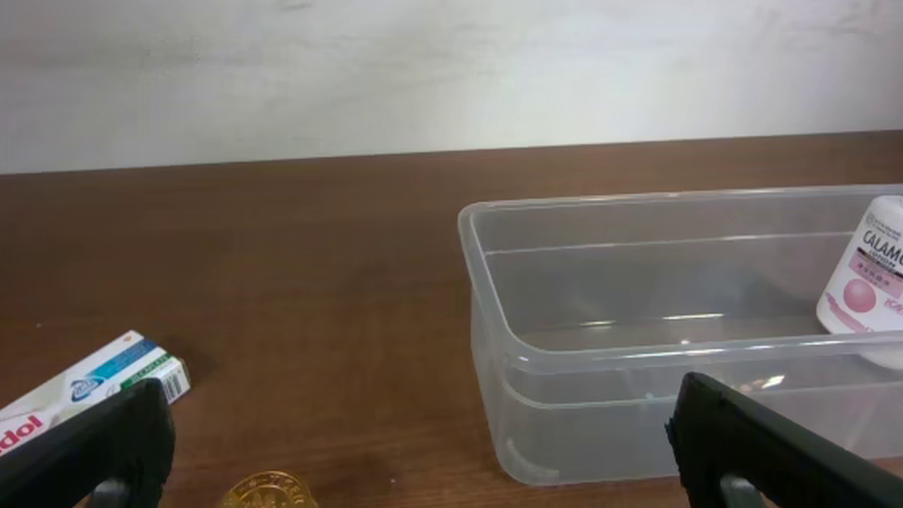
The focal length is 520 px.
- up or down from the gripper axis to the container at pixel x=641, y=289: Down.
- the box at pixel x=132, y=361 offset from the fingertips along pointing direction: 0.163 metres.
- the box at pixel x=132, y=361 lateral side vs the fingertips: Left.
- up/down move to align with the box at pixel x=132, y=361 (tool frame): Down: 0.134 metres.
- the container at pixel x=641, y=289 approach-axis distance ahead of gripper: 0.221 metres.
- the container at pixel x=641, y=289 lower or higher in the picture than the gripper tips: Higher.
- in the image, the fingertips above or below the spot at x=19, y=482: Above.
